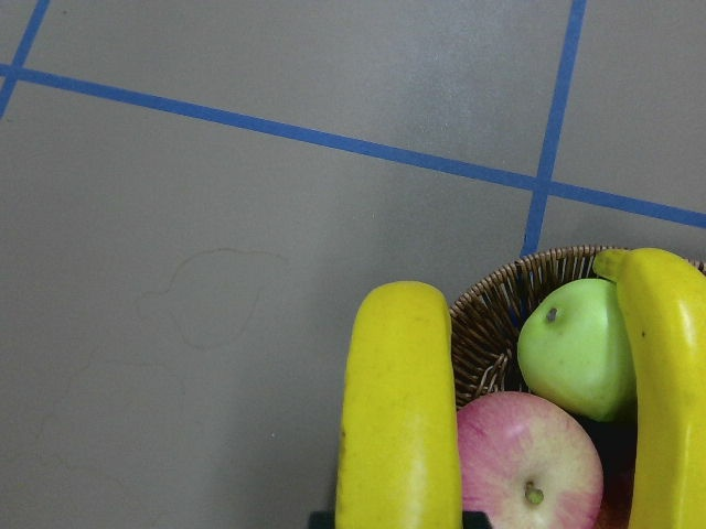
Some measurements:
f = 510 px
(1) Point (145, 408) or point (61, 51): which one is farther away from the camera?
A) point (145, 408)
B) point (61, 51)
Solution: B) point (61, 51)
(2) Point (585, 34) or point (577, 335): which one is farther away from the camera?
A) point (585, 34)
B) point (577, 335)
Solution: A) point (585, 34)
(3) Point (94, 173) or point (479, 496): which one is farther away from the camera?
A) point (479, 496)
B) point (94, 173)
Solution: B) point (94, 173)
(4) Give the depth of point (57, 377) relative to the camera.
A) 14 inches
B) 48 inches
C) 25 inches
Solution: A) 14 inches
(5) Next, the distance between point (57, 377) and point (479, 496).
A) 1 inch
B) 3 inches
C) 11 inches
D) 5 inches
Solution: C) 11 inches
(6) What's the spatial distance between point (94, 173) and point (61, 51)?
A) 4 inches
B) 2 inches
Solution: A) 4 inches
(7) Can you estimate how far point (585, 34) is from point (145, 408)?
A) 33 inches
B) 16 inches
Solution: B) 16 inches
